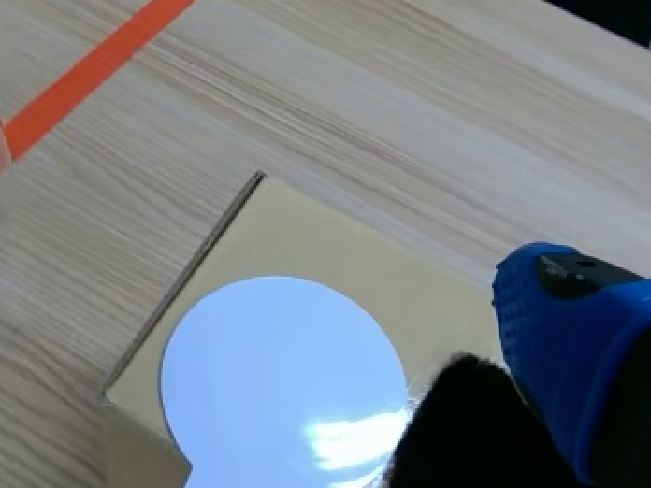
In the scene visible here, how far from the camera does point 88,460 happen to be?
287mm

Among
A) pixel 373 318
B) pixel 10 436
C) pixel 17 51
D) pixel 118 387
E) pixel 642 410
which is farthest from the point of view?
pixel 17 51

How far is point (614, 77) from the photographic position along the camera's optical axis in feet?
1.610

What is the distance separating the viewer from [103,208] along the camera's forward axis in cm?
35.1

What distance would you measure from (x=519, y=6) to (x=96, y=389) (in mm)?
384

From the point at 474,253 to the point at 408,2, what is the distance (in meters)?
0.195

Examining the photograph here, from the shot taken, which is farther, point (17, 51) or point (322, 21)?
point (322, 21)

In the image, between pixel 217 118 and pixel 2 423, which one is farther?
pixel 217 118

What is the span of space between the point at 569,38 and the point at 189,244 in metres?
0.308

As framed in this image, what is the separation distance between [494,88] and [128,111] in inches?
8.79

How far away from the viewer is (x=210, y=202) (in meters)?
0.366

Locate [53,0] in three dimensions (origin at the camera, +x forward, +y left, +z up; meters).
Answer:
(0.422, 0.162, 0.145)

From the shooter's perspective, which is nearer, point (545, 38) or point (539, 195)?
point (539, 195)

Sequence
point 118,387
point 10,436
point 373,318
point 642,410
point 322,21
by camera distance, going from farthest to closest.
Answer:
point 322,21 → point 10,436 → point 373,318 → point 118,387 → point 642,410

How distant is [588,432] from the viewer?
98 millimetres

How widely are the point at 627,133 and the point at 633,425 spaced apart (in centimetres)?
41.2

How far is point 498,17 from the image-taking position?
50.0cm

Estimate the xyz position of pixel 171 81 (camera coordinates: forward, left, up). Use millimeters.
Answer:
(407, 87, 92)

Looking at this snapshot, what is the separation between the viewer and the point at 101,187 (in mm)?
357

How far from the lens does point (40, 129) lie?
1.210 ft

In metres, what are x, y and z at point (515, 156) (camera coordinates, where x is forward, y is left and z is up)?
(0.432, -0.108, 0.051)

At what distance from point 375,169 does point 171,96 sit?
0.119 m

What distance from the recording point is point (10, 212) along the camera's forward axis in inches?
13.15
